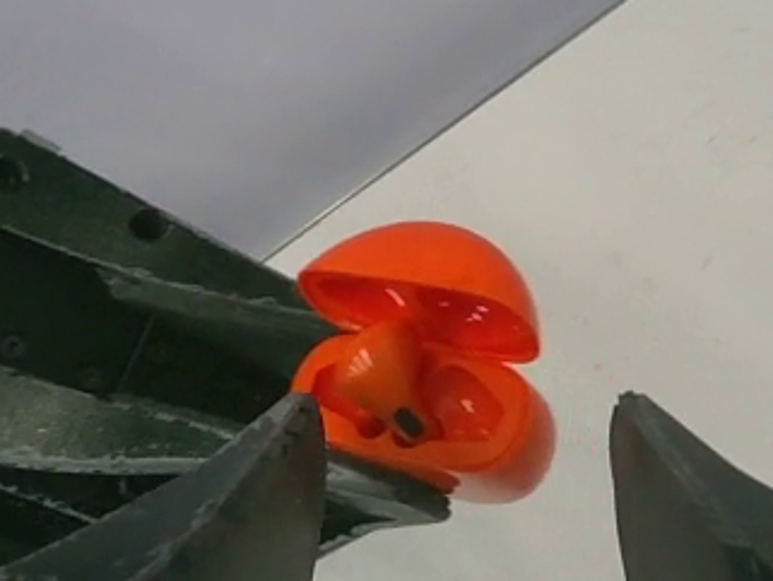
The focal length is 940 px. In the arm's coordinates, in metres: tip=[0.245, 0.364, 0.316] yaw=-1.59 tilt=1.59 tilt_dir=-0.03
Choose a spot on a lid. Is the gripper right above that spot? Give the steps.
Lid: pixel (429, 273)
Spot straight below the gripper: (484, 434)
Error right in the picture: about 0.000 m
Error up in the picture: about 0.017 m
Picture right, in the arm's axes = (cos(yaw), sin(yaw)) = (cos(-1.59), sin(-1.59)) = (-0.019, -1.000)
Picture up, in the arm's axes = (-sin(yaw), cos(yaw)) = (1.000, -0.019)
Move = error right * picture right + error up * picture up = 0.000 * (-0.019, -1.000) + 0.017 * (1.000, -0.019) = (0.017, 0.000) m
New position = tip + move = (0.245, 0.364) + (0.017, 0.000) = (0.262, 0.364) m
Distance to move = sqrt(0.017^2 + 0.000^2) = 0.017 m
Lined up (within 0.02 m)? 0.017 < 0.02, so yes
